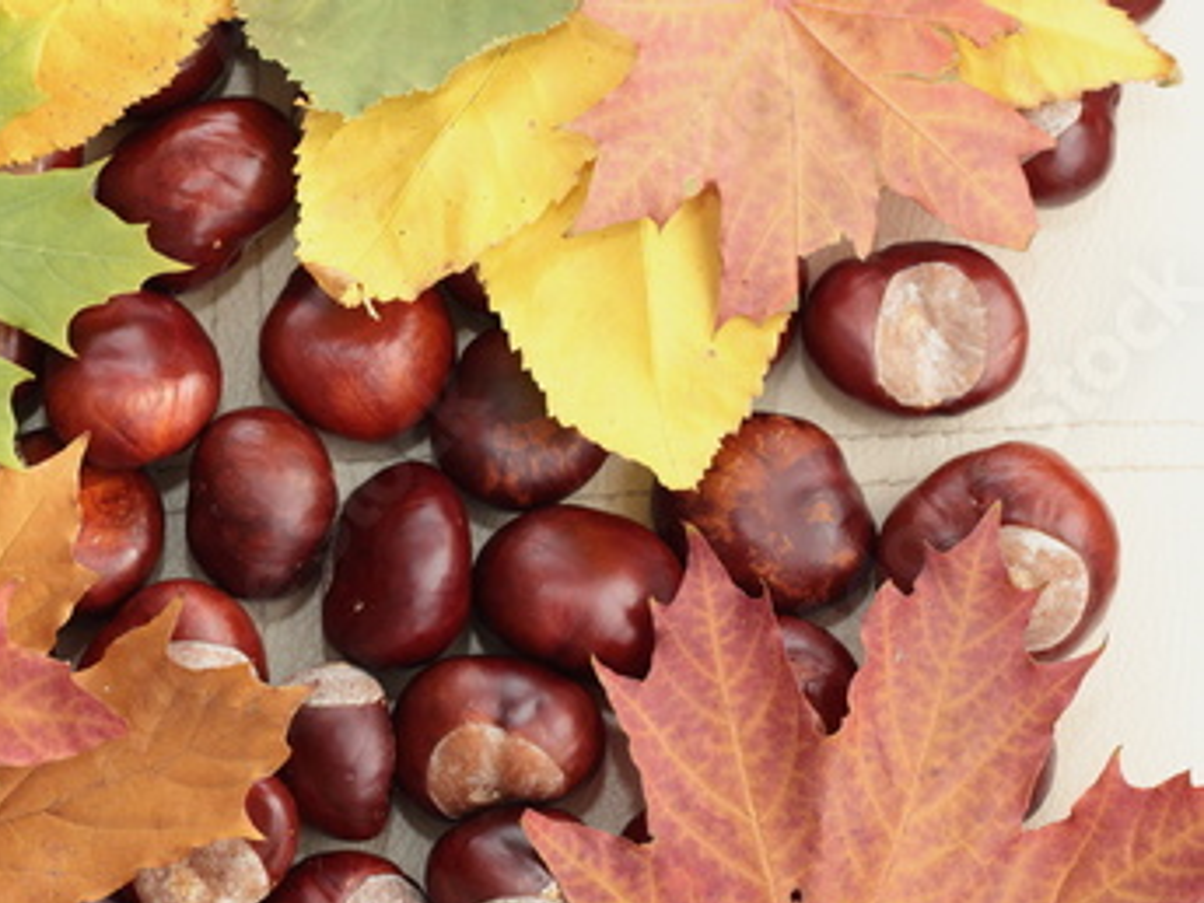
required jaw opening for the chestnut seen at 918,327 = 3.3 cm
